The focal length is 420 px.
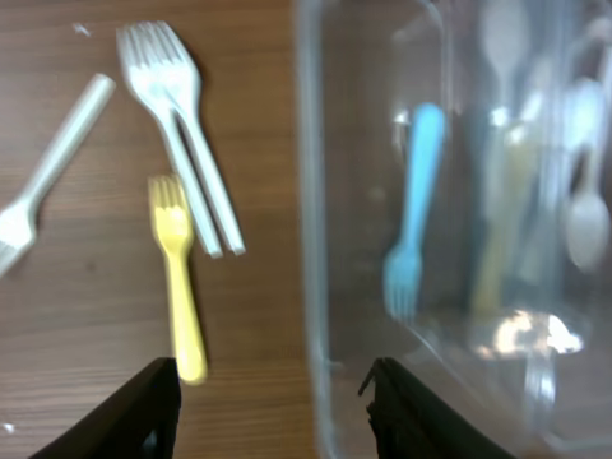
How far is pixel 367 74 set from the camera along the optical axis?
0.303 meters

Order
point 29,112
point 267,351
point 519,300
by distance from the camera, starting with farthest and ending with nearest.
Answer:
point 519,300 → point 267,351 → point 29,112

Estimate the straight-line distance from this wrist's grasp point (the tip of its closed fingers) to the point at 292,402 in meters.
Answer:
0.267

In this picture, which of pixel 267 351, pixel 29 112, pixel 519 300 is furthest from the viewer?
pixel 519 300

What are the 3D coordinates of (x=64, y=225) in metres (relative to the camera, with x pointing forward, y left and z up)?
(0.287, 0.174, 0.003)

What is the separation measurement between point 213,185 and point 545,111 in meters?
0.257

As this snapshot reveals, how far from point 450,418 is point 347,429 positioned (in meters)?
0.316

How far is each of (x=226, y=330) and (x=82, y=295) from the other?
111 millimetres

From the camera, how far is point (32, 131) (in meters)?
0.273

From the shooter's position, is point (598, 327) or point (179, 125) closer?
point (179, 125)

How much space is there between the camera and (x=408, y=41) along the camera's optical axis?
302 mm

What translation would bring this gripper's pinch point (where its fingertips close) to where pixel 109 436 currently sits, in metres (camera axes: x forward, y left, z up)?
(-0.037, 0.022, 0.004)

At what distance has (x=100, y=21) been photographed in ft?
0.882

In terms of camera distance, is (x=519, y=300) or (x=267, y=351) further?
(x=519, y=300)

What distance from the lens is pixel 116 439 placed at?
0.060 meters

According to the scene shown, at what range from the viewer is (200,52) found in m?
0.283

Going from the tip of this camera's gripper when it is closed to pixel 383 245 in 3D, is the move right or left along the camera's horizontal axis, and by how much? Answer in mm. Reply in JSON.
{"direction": "right", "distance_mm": 66}

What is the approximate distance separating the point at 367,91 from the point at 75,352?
11.58 inches

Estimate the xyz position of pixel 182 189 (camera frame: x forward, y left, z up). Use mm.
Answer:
(294, 89, 29)

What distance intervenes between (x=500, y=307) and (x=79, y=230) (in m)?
0.336

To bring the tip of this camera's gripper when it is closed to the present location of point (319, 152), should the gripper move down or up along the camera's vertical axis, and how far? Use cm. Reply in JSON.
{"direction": "up", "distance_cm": 9.1}

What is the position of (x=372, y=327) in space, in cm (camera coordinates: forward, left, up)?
(33.8, -5.3, -7.9)

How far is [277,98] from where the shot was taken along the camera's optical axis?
0.296 meters

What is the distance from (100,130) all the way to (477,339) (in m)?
0.338

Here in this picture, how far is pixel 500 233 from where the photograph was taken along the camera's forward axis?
338mm

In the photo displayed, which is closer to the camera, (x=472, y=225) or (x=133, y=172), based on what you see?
(x=133, y=172)

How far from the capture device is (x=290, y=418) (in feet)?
1.119
